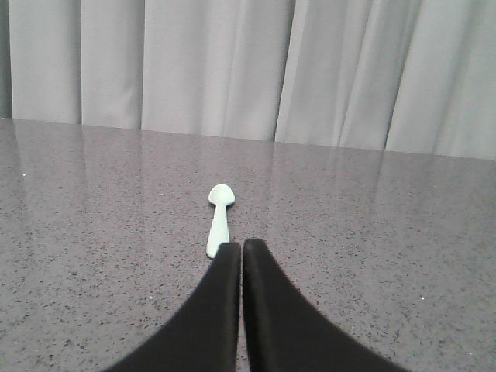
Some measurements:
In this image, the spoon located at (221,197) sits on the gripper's left.
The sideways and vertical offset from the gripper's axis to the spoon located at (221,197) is 2 cm to the left and 13 cm down.
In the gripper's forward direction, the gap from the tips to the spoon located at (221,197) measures 32 cm.
